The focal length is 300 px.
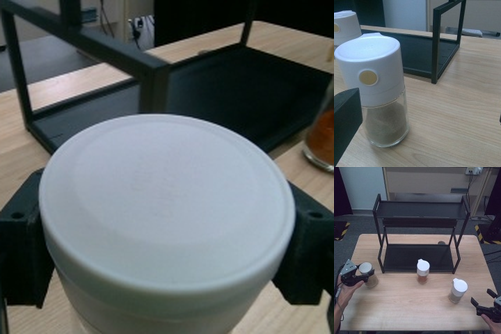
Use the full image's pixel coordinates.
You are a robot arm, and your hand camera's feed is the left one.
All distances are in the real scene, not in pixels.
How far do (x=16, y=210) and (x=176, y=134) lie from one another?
48 mm

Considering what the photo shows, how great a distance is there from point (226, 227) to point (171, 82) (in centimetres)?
42.7

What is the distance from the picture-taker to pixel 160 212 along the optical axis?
66 mm

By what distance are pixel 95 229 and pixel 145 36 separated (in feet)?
8.340

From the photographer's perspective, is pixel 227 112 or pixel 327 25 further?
pixel 327 25

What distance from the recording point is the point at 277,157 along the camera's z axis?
1.198 feet

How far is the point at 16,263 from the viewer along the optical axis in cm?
6.8

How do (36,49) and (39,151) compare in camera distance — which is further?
(36,49)

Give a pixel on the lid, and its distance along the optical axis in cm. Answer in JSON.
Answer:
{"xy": [167, 202], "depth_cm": 6.8}

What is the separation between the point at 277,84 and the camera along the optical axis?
492 mm

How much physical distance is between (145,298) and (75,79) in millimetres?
483

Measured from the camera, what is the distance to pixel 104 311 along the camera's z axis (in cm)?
6.0

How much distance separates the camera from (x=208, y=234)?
6.3cm

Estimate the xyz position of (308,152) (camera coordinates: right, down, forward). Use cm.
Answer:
(15.2, -1.6, 35.9)

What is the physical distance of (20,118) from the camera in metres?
0.387

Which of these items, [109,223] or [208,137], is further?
[208,137]

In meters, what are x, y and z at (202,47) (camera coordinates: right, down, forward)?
(0.072, -0.248, 0.650)

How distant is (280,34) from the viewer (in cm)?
75.1
